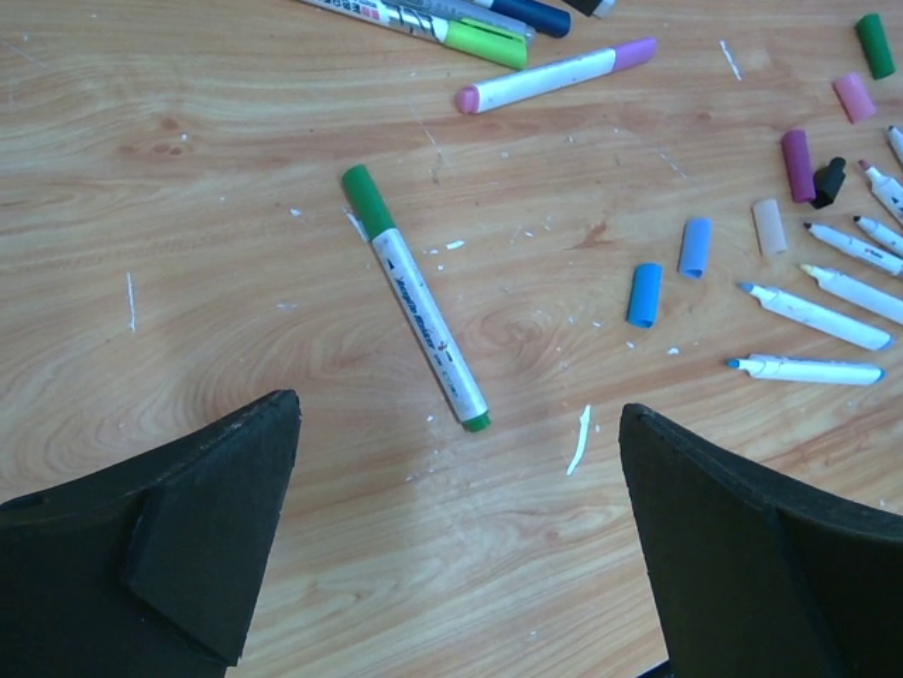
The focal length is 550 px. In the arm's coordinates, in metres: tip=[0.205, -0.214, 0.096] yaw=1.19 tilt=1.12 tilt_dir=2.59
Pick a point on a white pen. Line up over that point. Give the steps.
White pen: at (776, 300)
Spot straight below the gripper: (391, 430)
Offset right in the image ≈ 0.206 m
Offset up in the image ≈ 0.077 m
Image right, in the arm's axes = (cos(yaw), sin(yaw)) = (cos(1.19), sin(1.19)) = (0.372, 0.928)
Image up, in the arm's axes = (-sin(yaw), cos(yaw)) = (-0.928, 0.372)
Move = offset right × image right + offset up × image up = 0.206 × (0.372, 0.928) + 0.077 × (-0.928, 0.372) = (0.005, 0.220) m
Target = tip + move = (0.205, -0.214) + (0.005, 0.220) = (0.210, 0.006) m
Length of the move = √(0.005² + 0.220²) = 0.220 m
Already lined up (within 0.02 m)? 0.220 ≥ 0.02, so no
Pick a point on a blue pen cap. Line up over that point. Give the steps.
Blue pen cap: at (646, 276)
Spot straight below the gripper: (391, 430)
Offset right in the image ≈ 0.122 m
Offset up in the image ≈ 0.080 m
Image right, in the arm's axes = (cos(yaw), sin(yaw)) = (cos(1.19), sin(1.19)) = (0.372, 0.928)
Image up, in the arm's axes = (-sin(yaw), cos(yaw)) = (-0.928, 0.372)
Move = offset right × image right + offset up × image up = 0.122 × (0.372, 0.928) + 0.080 × (-0.928, 0.372) = (-0.029, 0.143) m
Target = tip + move = (0.205, -0.214) + (-0.029, 0.143) = (0.176, -0.071) m
Length of the move = √((-0.029)² + 0.143²) = 0.146 m
Already lined up (within 0.02 m)? 0.146 ≥ 0.02, so no
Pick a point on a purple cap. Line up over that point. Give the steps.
Purple cap: at (795, 144)
Spot straight below the gripper: (391, 430)
Offset right in the image ≈ 0.229 m
Offset up in the image ≈ 0.175 m
Image right, in the arm's axes = (cos(yaw), sin(yaw)) = (cos(1.19), sin(1.19)) = (0.372, 0.928)
Image up, in the arm's axes = (-sin(yaw), cos(yaw)) = (-0.928, 0.372)
Move = offset right × image right + offset up × image up = 0.229 × (0.372, 0.928) + 0.175 × (-0.928, 0.372) = (-0.077, 0.278) m
Target = tip + move = (0.205, -0.214) + (-0.077, 0.278) = (0.128, 0.064) m
Length of the move = √((-0.077)² + 0.278²) = 0.288 m
Already lined up (within 0.02 m)? 0.288 ≥ 0.02, so no
